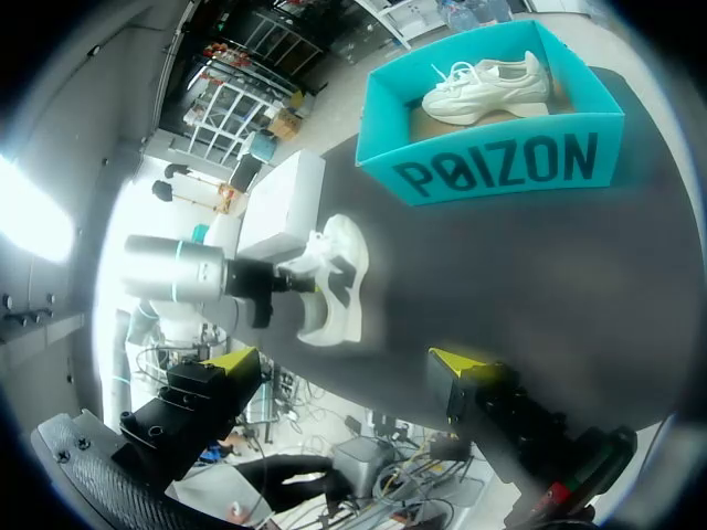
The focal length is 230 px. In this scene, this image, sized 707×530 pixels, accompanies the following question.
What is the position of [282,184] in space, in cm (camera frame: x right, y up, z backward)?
(-19.7, 25.0, -66.8)

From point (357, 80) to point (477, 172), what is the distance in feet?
9.435

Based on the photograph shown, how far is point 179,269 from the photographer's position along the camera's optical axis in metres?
0.273

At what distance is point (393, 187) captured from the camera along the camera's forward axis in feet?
1.248

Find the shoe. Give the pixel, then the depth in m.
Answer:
[331,283], 0.443 m

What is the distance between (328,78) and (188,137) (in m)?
3.204

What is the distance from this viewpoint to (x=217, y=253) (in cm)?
32.0

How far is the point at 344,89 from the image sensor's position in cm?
234.3

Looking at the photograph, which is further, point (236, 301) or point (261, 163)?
point (261, 163)

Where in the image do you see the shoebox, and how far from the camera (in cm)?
[497, 166], 24.9 cm

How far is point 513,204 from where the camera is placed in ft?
0.968

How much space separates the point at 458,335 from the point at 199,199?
4882 mm

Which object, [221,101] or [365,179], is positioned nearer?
[365,179]

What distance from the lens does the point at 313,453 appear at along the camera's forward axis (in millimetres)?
1456

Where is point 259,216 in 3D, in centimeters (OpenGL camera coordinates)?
(-30.0, 16.9, -74.8)

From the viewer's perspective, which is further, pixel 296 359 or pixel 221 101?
pixel 221 101

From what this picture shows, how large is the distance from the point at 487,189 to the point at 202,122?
4.300m

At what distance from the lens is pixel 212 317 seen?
4.402 ft

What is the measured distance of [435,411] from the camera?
31.3 cm
